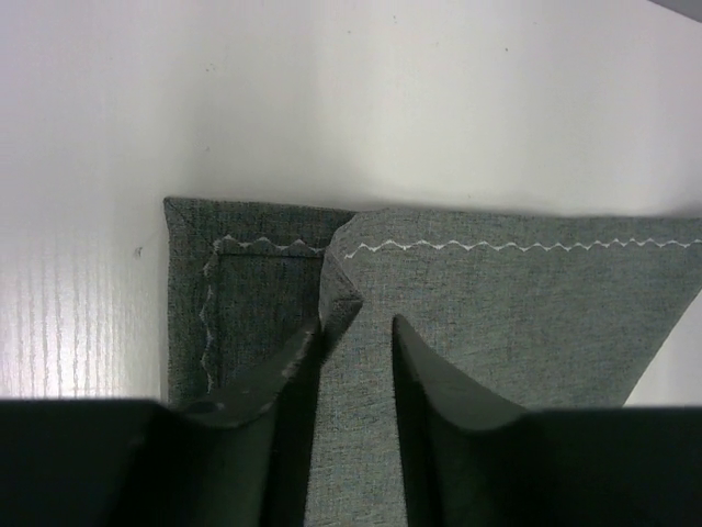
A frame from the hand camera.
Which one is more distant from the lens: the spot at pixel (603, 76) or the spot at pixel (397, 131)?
Between the spot at pixel (603, 76) and the spot at pixel (397, 131), the one lying at greater depth is the spot at pixel (603, 76).
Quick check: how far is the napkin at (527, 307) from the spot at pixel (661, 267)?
The 3D distance between the napkin at (527, 307) and the spot at pixel (661, 267) comes to 15.4 cm.
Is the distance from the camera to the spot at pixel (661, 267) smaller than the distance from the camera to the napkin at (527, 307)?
no
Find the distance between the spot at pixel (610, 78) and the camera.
The z-distance from the camera to the spot at pixel (610, 78) is 32.6 cm.
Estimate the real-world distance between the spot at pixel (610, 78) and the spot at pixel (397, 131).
Measured in 3D, the distance from the spot at pixel (610, 78) to the spot at pixel (397, 131) is 19.8 cm.
